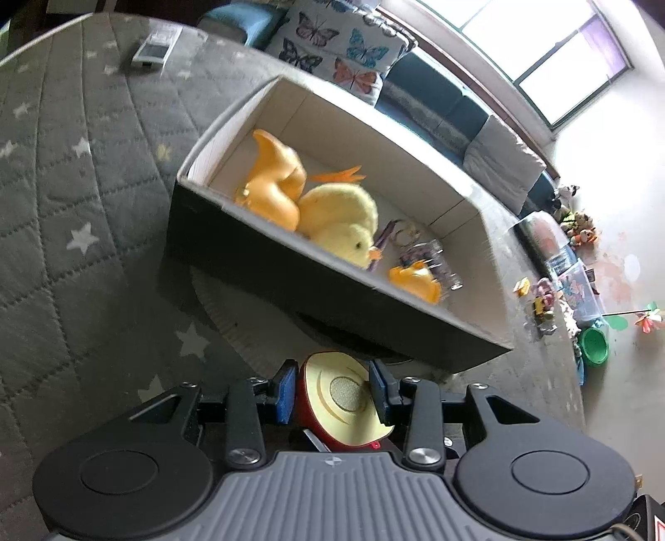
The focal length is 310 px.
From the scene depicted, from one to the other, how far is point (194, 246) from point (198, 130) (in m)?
0.153

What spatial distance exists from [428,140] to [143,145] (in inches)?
65.91

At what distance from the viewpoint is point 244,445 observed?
65 millimetres

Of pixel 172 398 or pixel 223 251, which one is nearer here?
pixel 172 398

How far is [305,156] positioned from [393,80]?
1572 mm

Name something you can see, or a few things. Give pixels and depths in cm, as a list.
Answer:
- ducks (332, 217): 21.2 cm
- box (332, 287): 17.5 cm

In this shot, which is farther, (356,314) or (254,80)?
(254,80)

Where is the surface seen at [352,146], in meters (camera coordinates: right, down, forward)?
(0.017, -0.147, 0.287)

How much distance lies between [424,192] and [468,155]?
172.3 centimetres

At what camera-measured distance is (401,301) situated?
0.175 metres

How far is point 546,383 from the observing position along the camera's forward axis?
390 mm

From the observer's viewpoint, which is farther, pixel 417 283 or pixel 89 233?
pixel 417 283

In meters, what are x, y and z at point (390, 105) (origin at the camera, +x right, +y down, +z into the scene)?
(0.308, -1.045, 1.479)

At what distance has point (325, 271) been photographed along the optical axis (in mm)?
163

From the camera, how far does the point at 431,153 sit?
0.519 meters

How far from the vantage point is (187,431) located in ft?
0.225

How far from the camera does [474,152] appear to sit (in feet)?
5.469

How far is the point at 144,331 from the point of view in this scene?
0.498 ft
